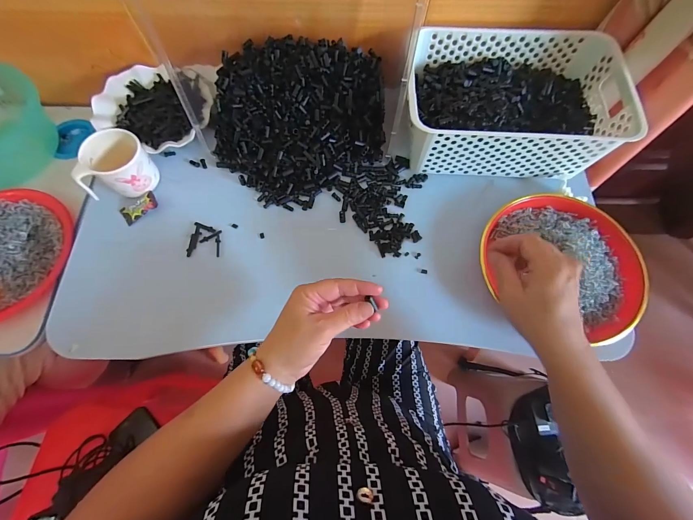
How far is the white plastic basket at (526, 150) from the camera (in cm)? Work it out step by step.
Edges: (407, 101), (643, 107)
Physical size ≈ 37.1 cm
Apparent size = √((643 - 407)² + (107 - 101)²) = 236 px
Focal length ≈ 300 px
Depth = focal length · physical size / apparent size = 300 · 37.1 / 236 = 47.2 cm
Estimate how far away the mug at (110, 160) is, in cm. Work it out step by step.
Edges: (71, 173), (160, 173)
Physical size ≈ 13.0 cm
Apparent size = 160 - 71 = 89 px
Depth = focal length · physical size / apparent size = 300 · 13.0 / 89 = 43.8 cm
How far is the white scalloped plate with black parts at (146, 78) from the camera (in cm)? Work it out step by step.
Edges: (90, 103), (213, 103)
Physical size ≈ 20.7 cm
Apparent size = 213 - 90 = 123 px
Depth = focal length · physical size / apparent size = 300 · 20.7 / 123 = 50.5 cm
